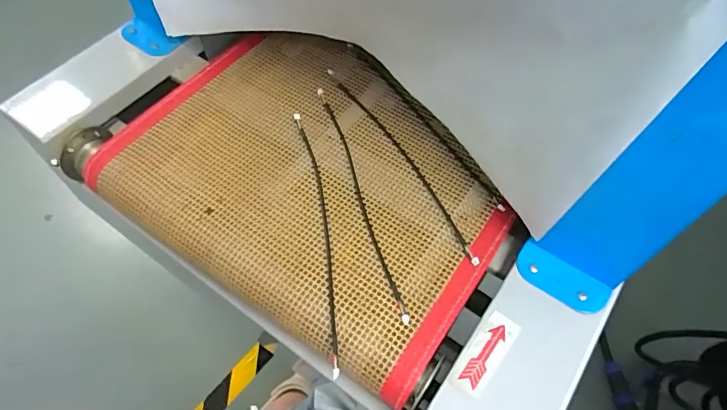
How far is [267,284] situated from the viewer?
16.73 inches

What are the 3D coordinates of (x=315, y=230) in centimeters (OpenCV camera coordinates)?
(-4.5, 2.4, 45.0)

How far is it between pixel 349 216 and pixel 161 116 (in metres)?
0.25

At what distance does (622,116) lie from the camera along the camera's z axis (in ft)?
0.93

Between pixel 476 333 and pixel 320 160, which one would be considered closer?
pixel 476 333

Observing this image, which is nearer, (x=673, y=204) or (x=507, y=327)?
(x=673, y=204)

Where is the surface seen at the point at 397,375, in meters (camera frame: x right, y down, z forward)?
(0.027, 0.136, 0.381)

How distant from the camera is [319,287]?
41.7cm

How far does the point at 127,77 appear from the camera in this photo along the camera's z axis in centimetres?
56.3

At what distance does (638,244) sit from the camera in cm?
35.4

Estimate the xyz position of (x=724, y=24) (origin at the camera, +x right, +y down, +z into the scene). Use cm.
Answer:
(16.4, -8.2, 21.6)

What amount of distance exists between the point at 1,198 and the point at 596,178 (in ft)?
8.03

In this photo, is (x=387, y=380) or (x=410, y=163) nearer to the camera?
(x=387, y=380)

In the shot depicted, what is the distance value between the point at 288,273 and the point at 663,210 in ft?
0.96

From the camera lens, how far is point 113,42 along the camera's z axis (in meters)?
0.58

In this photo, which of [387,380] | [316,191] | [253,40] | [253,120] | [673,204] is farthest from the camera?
[253,40]

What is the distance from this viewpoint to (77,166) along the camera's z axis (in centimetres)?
51.5

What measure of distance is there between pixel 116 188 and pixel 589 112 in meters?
0.44

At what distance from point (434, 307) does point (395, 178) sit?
0.14 m

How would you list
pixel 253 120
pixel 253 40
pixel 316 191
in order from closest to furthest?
pixel 316 191
pixel 253 120
pixel 253 40

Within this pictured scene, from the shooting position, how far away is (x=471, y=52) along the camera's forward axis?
0.38 meters

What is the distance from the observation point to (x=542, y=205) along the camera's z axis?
38.8 centimetres

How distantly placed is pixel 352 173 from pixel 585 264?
0.769ft
